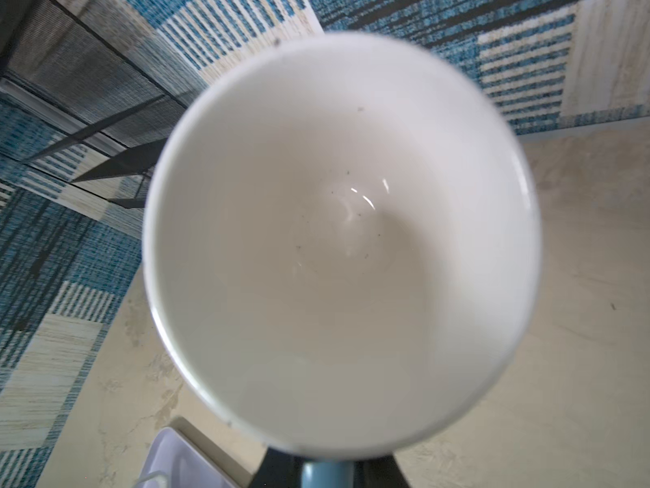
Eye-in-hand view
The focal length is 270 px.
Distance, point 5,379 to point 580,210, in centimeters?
99.0 centimeters
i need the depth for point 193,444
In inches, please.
The depth is 14.7 inches.
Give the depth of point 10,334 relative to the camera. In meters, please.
Its depth is about 0.572 meters.
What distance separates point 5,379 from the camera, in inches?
Depth: 22.5 inches.
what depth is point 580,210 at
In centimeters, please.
Around 24.8 centimeters.
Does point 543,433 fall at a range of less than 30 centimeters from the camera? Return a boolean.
true
